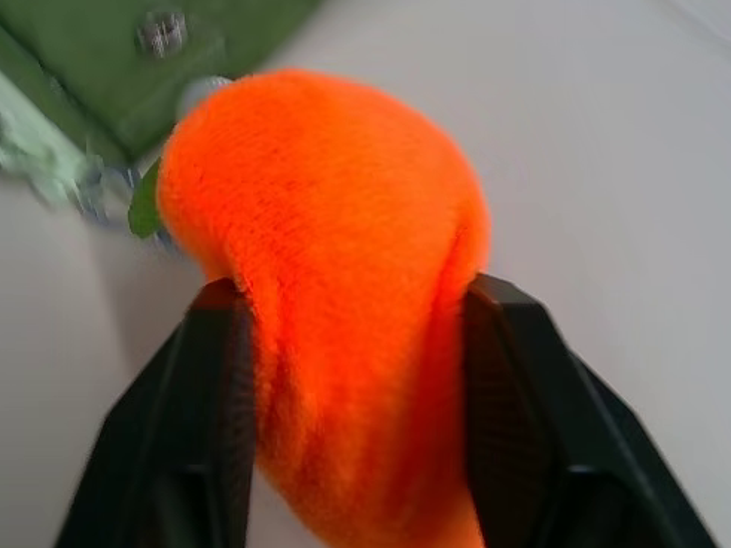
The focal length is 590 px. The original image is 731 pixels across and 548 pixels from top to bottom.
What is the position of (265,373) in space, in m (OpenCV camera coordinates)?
(-0.014, 0.014, 0.081)

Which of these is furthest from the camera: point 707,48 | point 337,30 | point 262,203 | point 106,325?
point 707,48

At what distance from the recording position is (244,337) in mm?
75

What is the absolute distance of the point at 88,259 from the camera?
140mm

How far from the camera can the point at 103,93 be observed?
0.151 m

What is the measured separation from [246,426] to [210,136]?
0.151 ft

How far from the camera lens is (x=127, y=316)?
136 mm

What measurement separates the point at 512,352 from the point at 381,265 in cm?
2.2

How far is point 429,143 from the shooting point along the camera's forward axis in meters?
0.096

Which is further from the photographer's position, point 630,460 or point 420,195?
point 420,195

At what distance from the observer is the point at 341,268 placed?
0.083 m

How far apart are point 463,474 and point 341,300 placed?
29 millimetres

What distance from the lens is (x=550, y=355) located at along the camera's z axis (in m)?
0.071

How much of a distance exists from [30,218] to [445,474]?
0.118m

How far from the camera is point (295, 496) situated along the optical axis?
0.085 metres

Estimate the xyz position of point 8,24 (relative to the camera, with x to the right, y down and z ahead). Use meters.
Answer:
(-0.099, -0.069, 0.152)

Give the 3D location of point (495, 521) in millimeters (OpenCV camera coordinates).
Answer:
(15, 29, 72)

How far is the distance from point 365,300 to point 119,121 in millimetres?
103

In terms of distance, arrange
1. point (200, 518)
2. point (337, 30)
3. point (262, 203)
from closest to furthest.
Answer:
point (200, 518) → point (262, 203) → point (337, 30)

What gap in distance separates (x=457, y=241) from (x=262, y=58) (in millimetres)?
114

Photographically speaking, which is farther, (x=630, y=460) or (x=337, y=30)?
(x=337, y=30)

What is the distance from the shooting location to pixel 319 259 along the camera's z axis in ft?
0.273
